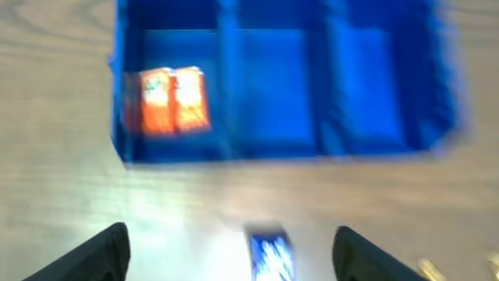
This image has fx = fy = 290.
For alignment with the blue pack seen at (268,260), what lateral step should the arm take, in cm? Right: 3 cm.
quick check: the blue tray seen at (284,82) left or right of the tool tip Right.
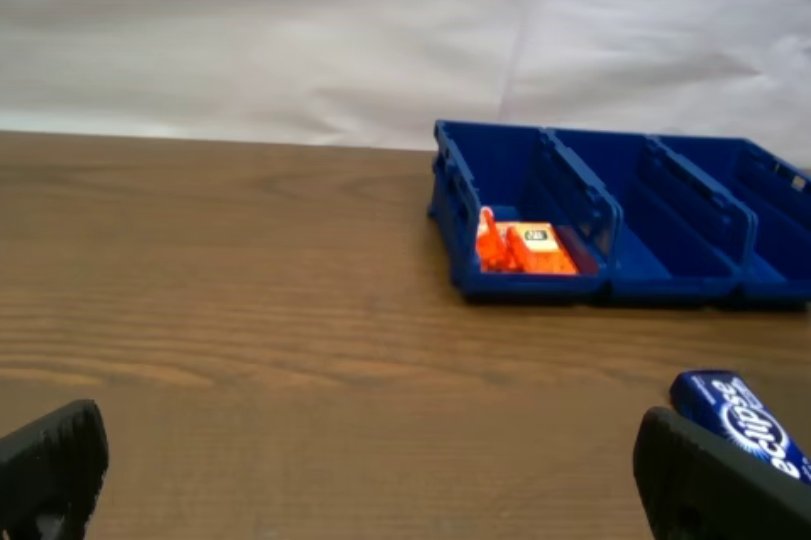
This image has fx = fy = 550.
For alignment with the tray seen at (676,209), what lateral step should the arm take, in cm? Right: 24 cm.
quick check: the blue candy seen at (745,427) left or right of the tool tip Right.
